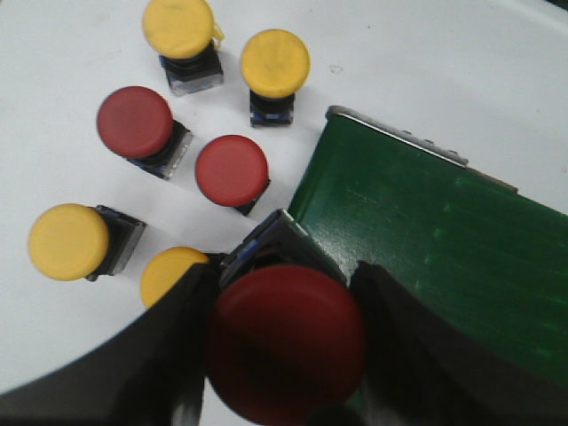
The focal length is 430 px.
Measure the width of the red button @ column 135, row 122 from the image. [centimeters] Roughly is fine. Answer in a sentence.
To fit around the red button @ column 135, row 122, the fingers should spread 4 cm.

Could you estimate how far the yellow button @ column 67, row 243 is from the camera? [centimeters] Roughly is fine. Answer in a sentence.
The range from the camera to the yellow button @ column 67, row 243 is 22 cm.

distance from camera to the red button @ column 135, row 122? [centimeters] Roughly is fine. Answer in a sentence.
The depth of the red button @ column 135, row 122 is 23 cm.

